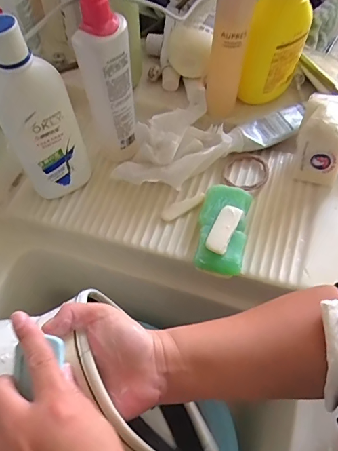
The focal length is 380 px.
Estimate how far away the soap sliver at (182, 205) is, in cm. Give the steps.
Edges: (160, 218), (205, 194)
Real size ≈ 6.1 cm
Apparent size = √((205 - 160)² + (218 - 194)²) = 51 px
Distance from the camera = focal length × real size / apparent size = 380 × 6.1 / 51 = 45.5 cm
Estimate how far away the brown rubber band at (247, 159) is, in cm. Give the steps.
Edges: (223, 172), (269, 172)
Real size ≈ 5.8 cm
Apparent size = 269 - 223 = 46 px
Distance from the camera = focal length × real size / apparent size = 380 × 5.8 / 46 = 47.9 cm
